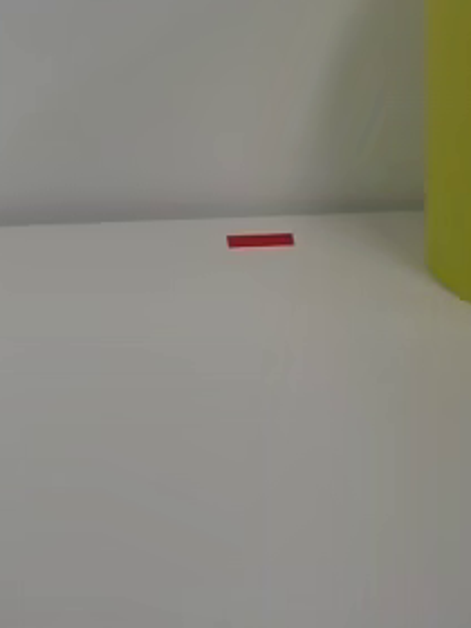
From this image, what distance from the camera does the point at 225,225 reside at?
63.6 centimetres

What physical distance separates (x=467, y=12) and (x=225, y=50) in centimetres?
19.3

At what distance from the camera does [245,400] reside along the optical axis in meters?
0.454

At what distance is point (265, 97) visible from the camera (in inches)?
23.93

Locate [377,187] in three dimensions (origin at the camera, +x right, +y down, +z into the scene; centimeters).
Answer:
(10.4, -9.3, 64.8)

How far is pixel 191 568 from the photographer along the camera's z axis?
0.352 metres

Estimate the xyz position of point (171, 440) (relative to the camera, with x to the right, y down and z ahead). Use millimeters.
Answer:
(-31, 61, 427)

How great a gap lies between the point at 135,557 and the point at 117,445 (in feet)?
0.249

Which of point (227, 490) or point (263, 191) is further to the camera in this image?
point (263, 191)

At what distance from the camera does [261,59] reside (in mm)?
593

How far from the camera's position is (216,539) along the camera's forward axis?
0.367 m

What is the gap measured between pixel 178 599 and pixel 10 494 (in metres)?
0.100

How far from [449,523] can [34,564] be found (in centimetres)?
17.3

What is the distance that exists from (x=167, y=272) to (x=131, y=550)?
0.249m

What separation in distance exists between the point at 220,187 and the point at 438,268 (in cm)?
17.5

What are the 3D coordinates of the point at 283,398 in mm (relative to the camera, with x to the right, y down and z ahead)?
(25, 43, 456)

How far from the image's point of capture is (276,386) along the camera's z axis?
0.464 metres

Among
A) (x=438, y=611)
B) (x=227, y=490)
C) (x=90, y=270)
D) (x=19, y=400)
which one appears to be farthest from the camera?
(x=90, y=270)

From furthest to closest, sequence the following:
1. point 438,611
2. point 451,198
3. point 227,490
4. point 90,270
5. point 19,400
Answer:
point 90,270 > point 451,198 > point 19,400 > point 227,490 > point 438,611

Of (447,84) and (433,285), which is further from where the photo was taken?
(433,285)

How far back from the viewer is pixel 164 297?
551 millimetres

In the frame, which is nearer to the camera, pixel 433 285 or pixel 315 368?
pixel 315 368

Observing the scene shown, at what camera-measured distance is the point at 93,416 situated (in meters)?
0.444
